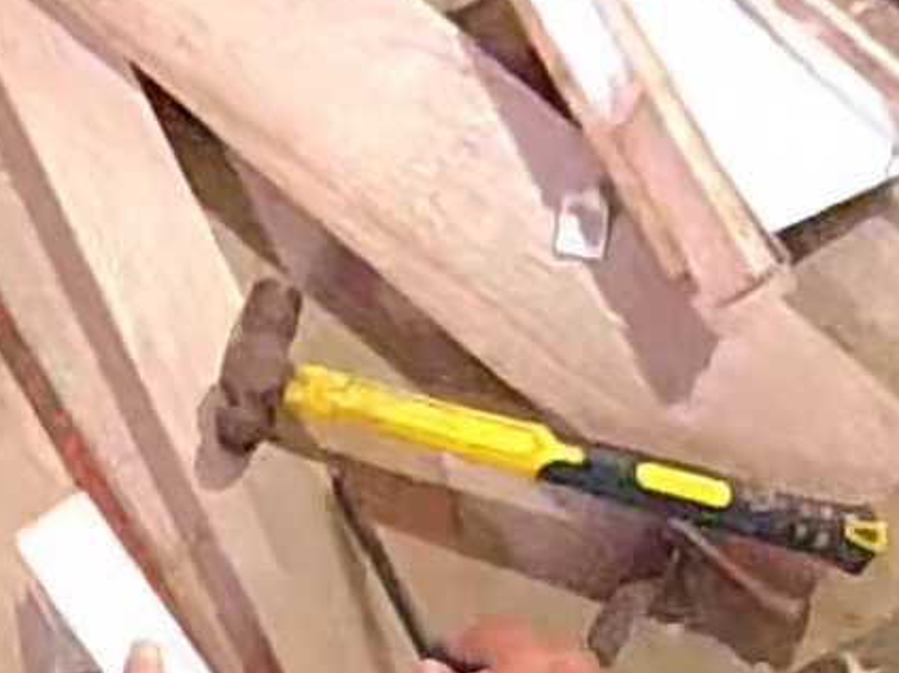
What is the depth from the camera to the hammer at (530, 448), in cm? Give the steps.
Opposite edges: (234, 333), (862, 575)
Actual size parallel to the image plane ≈ 29.3 cm
Size in pixels = sqrt((862 - 234)^2 + (575 - 333)^2) = 673 px
Focal length ≈ 1580 px
Depth = focal length * actual size / size in pixels = 1580 * 29.3 / 673 = 68.8 cm
